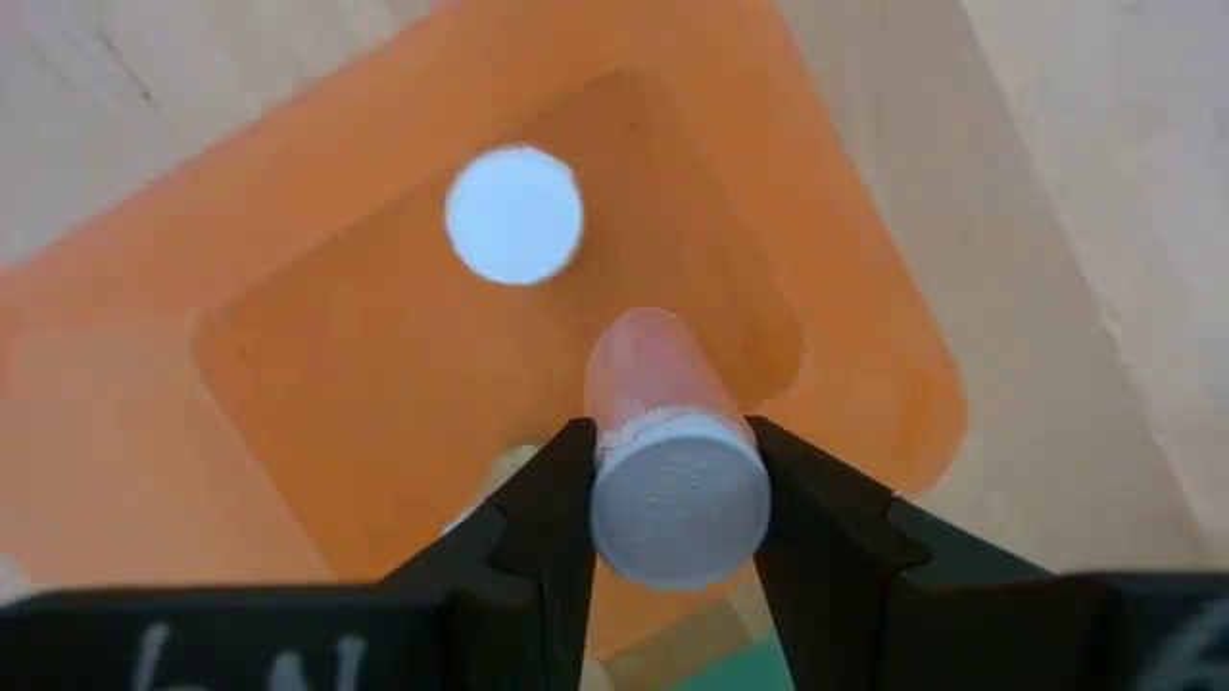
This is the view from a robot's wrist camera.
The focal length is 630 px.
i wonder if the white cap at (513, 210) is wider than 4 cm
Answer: No
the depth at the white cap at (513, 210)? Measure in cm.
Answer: 12.2 cm
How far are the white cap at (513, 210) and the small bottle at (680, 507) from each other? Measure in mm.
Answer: 67 mm
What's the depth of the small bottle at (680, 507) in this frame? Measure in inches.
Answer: 3.4 in
